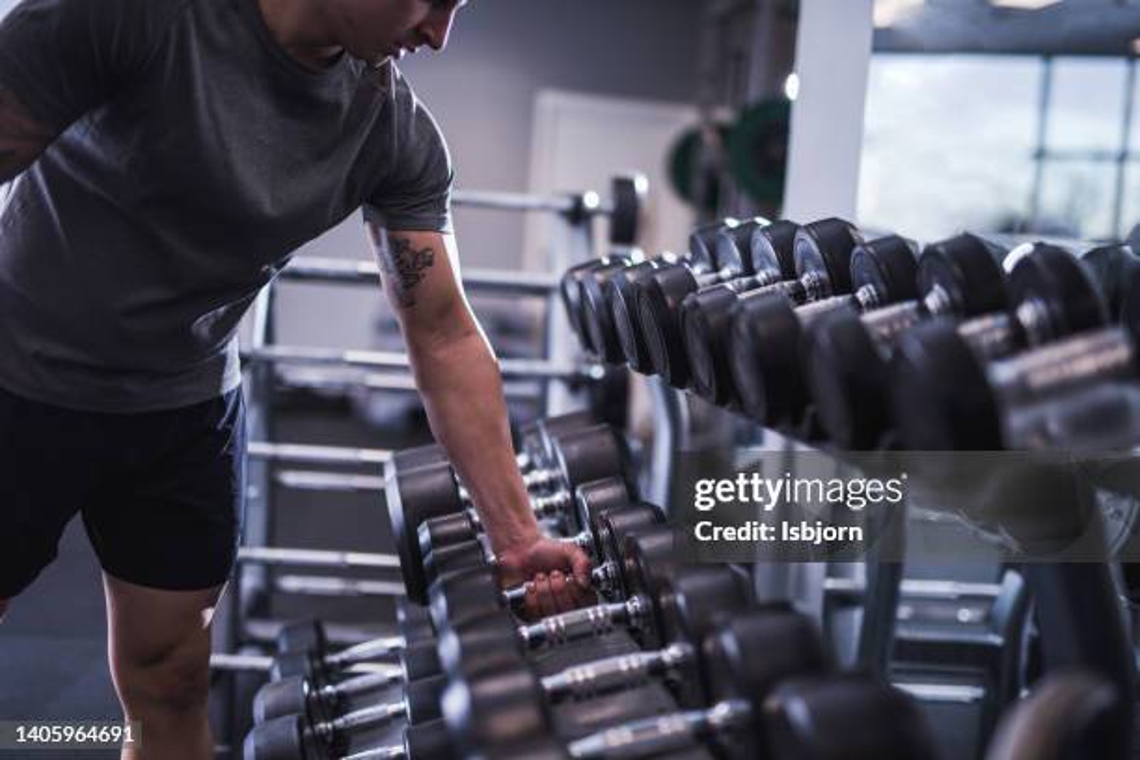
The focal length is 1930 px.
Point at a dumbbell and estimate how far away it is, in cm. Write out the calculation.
Location: (619, 673)
Opposite edges: (451, 673), (749, 602)
Span in the image = sqrt((749 - 451)**2 + (673 - 602)**2) = 306 px
Physical span ~ 30.5 cm
Distance = focal length * physical span / span in the image = 1930 * 30.5 / 306 = 192.4 cm
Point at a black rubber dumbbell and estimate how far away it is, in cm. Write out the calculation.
Location: (570, 624)
Opposite edges: (440, 628), (678, 565)
Span in the image = sqrt((678 - 440)**2 + (628 - 565)**2) = 246 px
Physical span ~ 26.6 cm
Distance = focal length * physical span / span in the image = 1930 * 26.6 / 246 = 208.7 cm
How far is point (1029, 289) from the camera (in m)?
1.77
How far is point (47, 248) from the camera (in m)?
2.13
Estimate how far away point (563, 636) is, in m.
2.13
